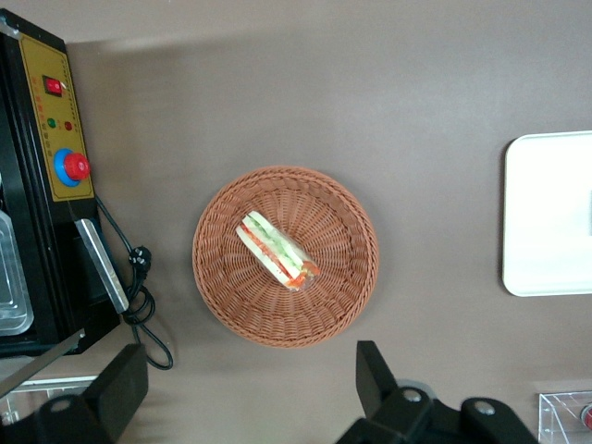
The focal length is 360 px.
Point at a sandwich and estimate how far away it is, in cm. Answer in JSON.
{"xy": [277, 252], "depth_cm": 53.3}
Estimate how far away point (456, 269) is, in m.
0.613
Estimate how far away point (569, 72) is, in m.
0.561
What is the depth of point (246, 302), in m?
0.623
